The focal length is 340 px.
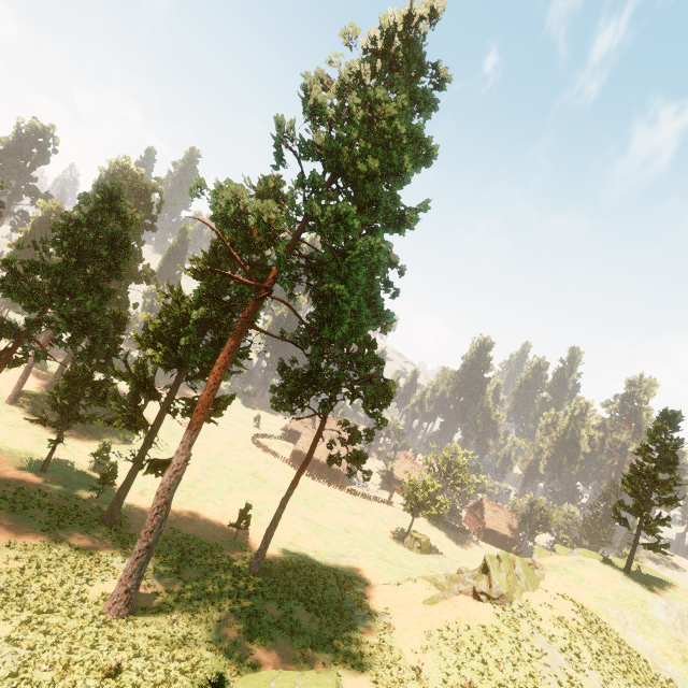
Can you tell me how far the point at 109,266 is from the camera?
25141mm

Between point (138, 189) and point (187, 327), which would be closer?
point (187, 327)

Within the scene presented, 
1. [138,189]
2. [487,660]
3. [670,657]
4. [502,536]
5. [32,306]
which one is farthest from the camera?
[502,536]

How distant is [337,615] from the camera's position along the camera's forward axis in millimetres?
25891

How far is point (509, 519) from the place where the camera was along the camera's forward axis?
251 ft

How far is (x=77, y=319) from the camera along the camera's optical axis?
26484 mm

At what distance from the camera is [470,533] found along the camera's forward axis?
75.6 m

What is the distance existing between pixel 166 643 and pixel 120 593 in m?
3.67

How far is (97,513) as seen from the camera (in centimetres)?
2934

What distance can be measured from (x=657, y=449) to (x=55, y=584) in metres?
51.1

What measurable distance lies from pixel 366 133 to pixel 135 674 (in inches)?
1238

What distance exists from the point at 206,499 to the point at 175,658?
25119 millimetres

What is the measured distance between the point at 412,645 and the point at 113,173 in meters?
70.8

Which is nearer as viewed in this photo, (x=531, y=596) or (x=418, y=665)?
(x=418, y=665)

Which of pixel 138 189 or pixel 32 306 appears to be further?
pixel 138 189

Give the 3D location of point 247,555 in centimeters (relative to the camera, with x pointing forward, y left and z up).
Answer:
(3175, 888, -1950)

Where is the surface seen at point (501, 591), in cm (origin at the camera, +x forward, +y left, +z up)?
(2564, -1174, -1847)

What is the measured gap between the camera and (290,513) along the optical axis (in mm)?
46844

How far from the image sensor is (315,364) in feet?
87.8

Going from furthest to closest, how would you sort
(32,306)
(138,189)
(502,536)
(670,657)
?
(502,536)
(138,189)
(670,657)
(32,306)

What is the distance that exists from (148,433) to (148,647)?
1553 centimetres

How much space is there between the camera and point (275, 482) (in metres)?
54.9

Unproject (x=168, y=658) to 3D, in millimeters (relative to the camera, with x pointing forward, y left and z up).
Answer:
(16953, 8662, -15496)
